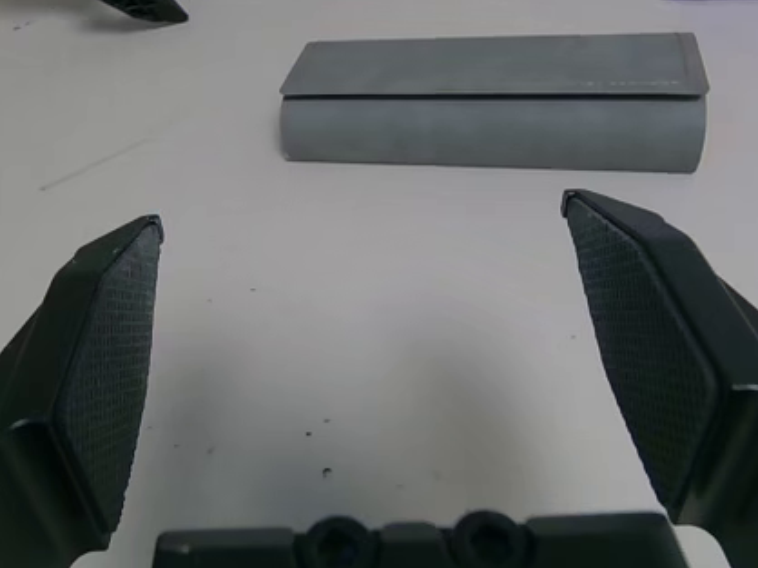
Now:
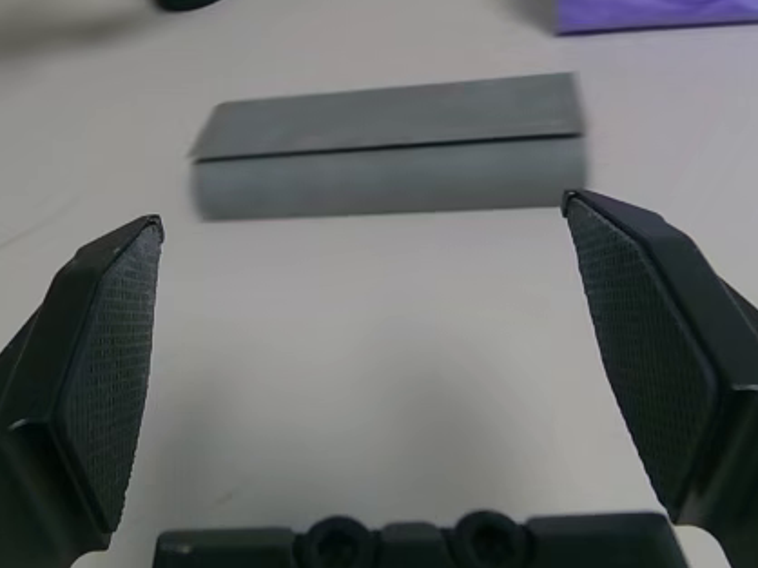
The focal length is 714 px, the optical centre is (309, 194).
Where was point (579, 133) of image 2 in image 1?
[696, 95]
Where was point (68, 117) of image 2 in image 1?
[150, 49]
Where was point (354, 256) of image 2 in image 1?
[440, 207]
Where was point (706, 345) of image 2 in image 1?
on the gripper
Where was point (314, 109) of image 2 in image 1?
[409, 54]
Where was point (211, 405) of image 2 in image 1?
[287, 342]
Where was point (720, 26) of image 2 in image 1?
out of view
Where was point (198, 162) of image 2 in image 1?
[286, 98]
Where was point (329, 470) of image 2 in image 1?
[406, 418]
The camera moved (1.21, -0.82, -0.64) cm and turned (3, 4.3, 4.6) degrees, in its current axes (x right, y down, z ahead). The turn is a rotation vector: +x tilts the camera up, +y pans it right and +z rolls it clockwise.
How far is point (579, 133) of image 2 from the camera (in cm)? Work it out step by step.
Match in image 1: (696, 95)
Lens distortion: small
Corrected for the turn = (696, 95) rotated by (-3, -4.3, -4.6) degrees = (620, 108)
Parallax in x = 620 - 579 = 41 px
Pixels from centre = 620 - 309 = 311 px
Depth = (focal length · move right - pixels from centre · move ahead) / parallax = (714 · 1.21 - 311 · (-0.64)) / 41 = (863.94 - (-199.04)) / 41 = 1062.98 / 41 = 25.9 cm
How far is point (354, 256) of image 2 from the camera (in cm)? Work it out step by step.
Match in image 1: (440, 207)
Lens distortion: small
Corrected for the turn = (440, 207) rotated by (-3, -4.3, -4.6) degrees = (388, 236)
Parallax in x = 388 - 354 = 34 px
Pixels from centre = 388 - 309 = 79 px
Depth = (focal length · move right - pixels from centre · move ahead) / parallax = (714 · 1.21 - 79 · (-0.64)) / 34 = (863.94 - (-50.56)) / 34 = 914.5 / 34 = 26.9 cm
